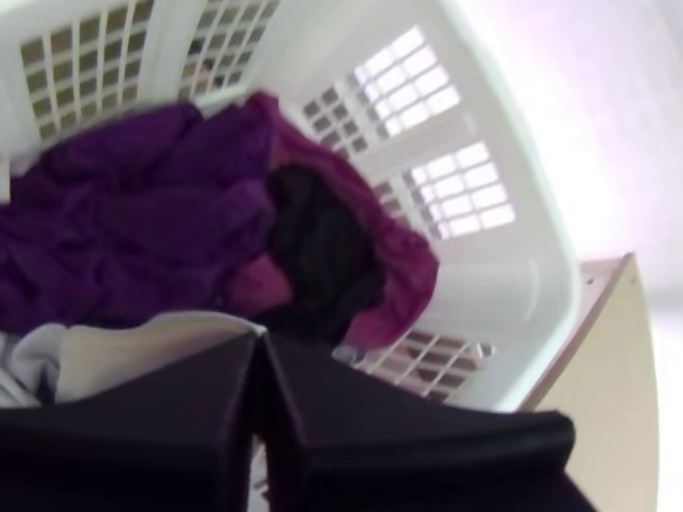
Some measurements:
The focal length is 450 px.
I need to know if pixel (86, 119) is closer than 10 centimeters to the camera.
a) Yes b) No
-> b
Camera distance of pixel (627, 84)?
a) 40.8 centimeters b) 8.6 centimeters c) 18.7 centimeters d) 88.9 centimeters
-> a
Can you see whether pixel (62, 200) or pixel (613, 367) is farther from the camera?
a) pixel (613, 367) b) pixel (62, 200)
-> a
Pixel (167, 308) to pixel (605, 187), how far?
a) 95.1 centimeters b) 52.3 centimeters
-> b
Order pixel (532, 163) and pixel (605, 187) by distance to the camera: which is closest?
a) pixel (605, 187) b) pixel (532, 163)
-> b
